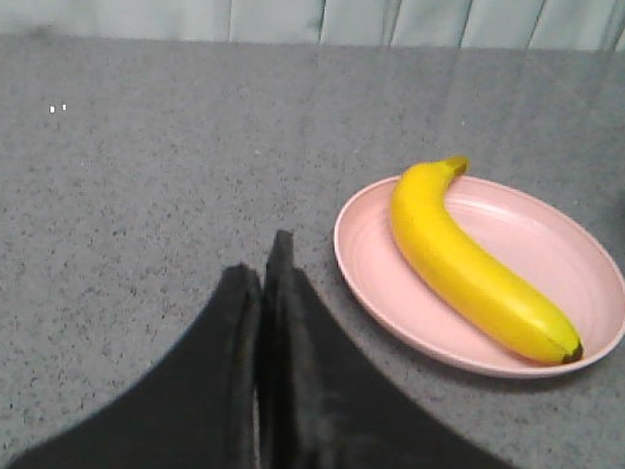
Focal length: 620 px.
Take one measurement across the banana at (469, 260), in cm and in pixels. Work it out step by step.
Real size ~ 16.6 cm
Edge pixels: (410, 168), (532, 359)
Size in pixels = sqrt((532 - 410)**2 + (359 - 168)**2) = 227 px
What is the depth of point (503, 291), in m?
0.391
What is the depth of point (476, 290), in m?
0.396
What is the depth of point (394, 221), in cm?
46.0
